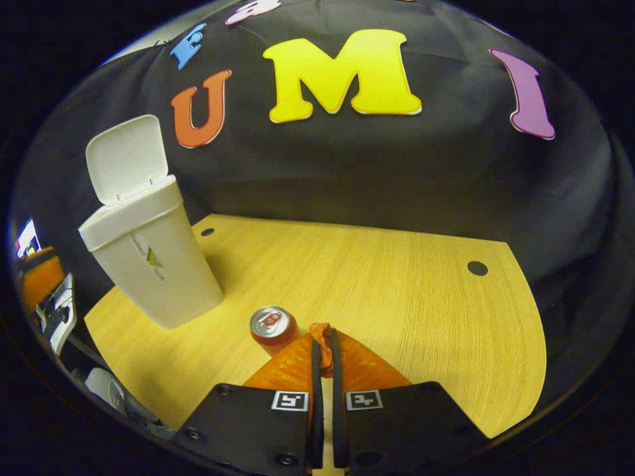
1. I want to know how far pixel <436, 313> is from the camera.
(1) 24 inches
(2) 13 inches
(2) 13 inches
2. Tell me which of the table at <404, 291> and the crumpled paper at <321, 335> is more distant from the lens.
(1) the crumpled paper
(2) the table
(2) the table
3. Tell me the distance between the camera and the pop can at <271, 324>.
(1) 2 inches
(2) 4 inches
(3) 19 inches
(4) 9 inches
(4) 9 inches
